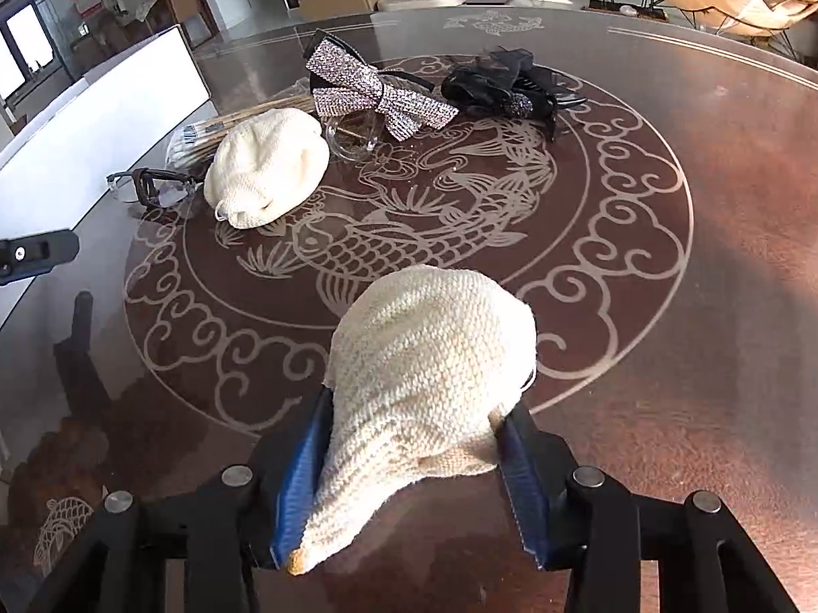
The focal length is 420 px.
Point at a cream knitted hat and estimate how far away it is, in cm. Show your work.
Location: (434, 352)
Opposite edges: (334, 412), (495, 444)
Size in the image = √((495 - 334)² + (444 - 412)²) = 164 px
True size ≈ 4.0 cm
Distance from the camera = focal length · true size / size in the image = 420 · 4.0 / 164 = 10.2 cm
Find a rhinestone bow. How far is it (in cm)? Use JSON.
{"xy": [359, 88], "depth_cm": 19.5}
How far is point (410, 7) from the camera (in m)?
2.16
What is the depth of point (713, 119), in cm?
20.6
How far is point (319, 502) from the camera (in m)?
0.09
